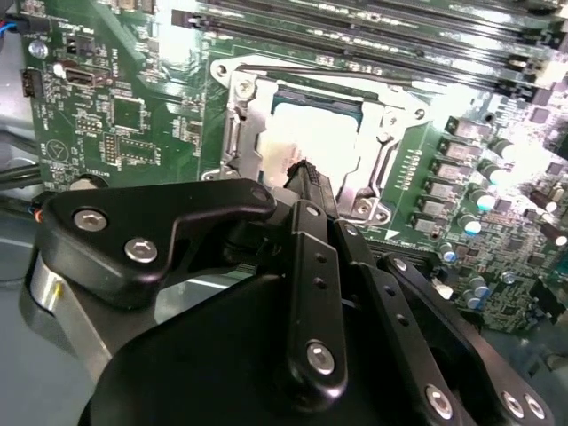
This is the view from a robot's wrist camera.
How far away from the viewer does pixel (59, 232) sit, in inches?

around 2.7 inches

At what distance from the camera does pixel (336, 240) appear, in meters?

around 0.121 meters

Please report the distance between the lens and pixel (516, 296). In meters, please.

around 0.209 meters

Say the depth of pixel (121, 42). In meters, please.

around 0.162 meters

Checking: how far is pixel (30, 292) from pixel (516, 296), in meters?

around 0.239 meters

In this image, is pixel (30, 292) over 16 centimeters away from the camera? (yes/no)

no

